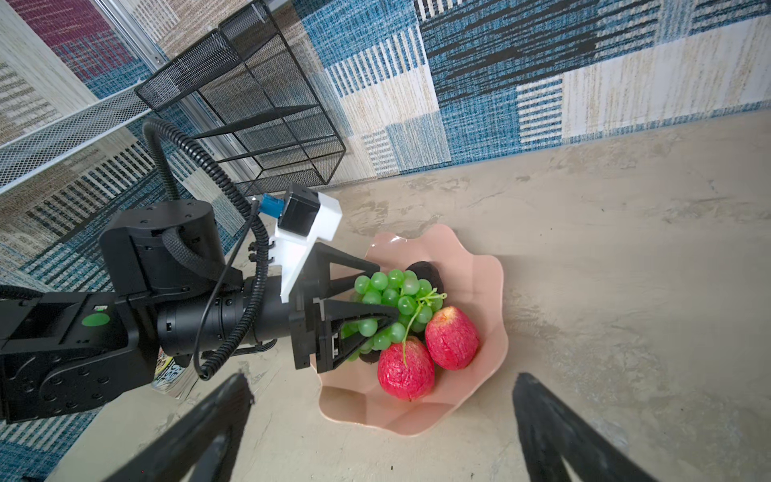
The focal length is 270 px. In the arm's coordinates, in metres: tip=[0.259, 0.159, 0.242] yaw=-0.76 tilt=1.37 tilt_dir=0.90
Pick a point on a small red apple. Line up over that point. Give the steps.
Small red apple: at (451, 330)
Where the gripper would land: below the picture
Gap right in the picture ≈ 0.011 m
Gap up in the picture ≈ 0.113 m
Picture right, in the arm's axes = (cos(yaw), sin(yaw)) = (cos(-0.76), sin(-0.76)) = (0.725, -0.689)
Picture up, in the arm's axes = (-sin(yaw), cos(yaw)) = (0.689, 0.725)
Move = gap right · picture right + gap up · picture up = 0.011 · (0.725, -0.689) + 0.113 · (0.689, 0.725) = (0.086, 0.074) m
Target = tip + move = (0.259, 0.159) + (0.086, 0.074) = (0.345, 0.233) m
Length of the move = √(0.086² + 0.074²) = 0.113 m
Lined up already (within 0.02 m)? 0.113 ≥ 0.02, so no
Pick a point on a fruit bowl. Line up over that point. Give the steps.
Fruit bowl: at (354, 400)
Where the gripper would land: below the picture
Gap right in the picture ≈ -0.106 m
Gap up in the picture ≈ 0.079 m
Picture right, in the arm's axes = (cos(yaw), sin(yaw)) = (cos(-0.76), sin(-0.76)) = (0.725, -0.689)
Picture up, in the arm's axes = (-sin(yaw), cos(yaw)) = (0.689, 0.725)
Move = gap right · picture right + gap up · picture up = -0.106 · (0.725, -0.689) + 0.079 · (0.689, 0.725) = (-0.022, 0.130) m
Target = tip + move = (0.259, 0.159) + (-0.022, 0.130) = (0.237, 0.289) m
Length of the move = √((-0.022)² + 0.130²) = 0.132 m
Lined up already (within 0.02 m)? 0.132 ≥ 0.02, so no
